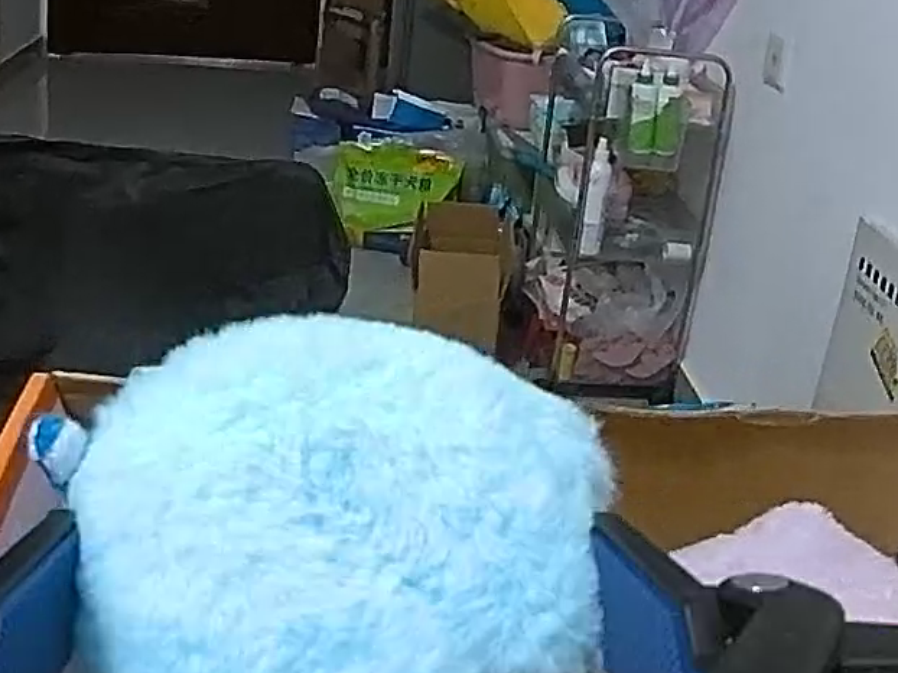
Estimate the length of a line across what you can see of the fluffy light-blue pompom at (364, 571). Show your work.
Real size ≈ 6.7 cm
Edges: (82, 564), (595, 578)
Size in pixels = √((595 − 82)² + (578 − 564)²) = 513 px
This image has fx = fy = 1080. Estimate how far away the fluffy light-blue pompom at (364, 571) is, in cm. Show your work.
Distance = focal length × real size / size in pixels = 1080 × 6.7 / 513 = 14.1 cm
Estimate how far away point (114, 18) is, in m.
4.498
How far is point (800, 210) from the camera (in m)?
1.512
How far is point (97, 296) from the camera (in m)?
1.118
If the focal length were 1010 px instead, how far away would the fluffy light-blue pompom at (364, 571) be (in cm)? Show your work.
Distance = focal length × real size / size in pixels = 1010 × 6.7 / 513 = 13.2 cm
